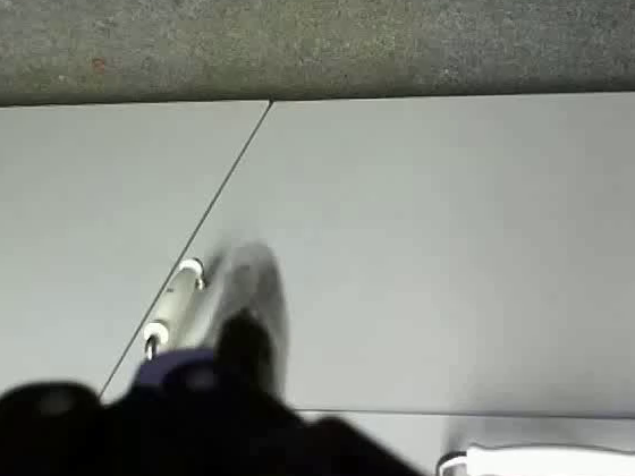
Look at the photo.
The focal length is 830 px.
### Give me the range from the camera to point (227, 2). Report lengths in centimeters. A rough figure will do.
103 centimeters

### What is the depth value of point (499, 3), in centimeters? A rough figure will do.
99 centimeters

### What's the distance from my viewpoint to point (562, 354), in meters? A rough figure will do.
0.57 meters

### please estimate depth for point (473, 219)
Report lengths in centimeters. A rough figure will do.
75 centimeters

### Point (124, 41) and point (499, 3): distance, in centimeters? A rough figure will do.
47 centimeters

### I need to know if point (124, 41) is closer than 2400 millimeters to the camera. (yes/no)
Yes

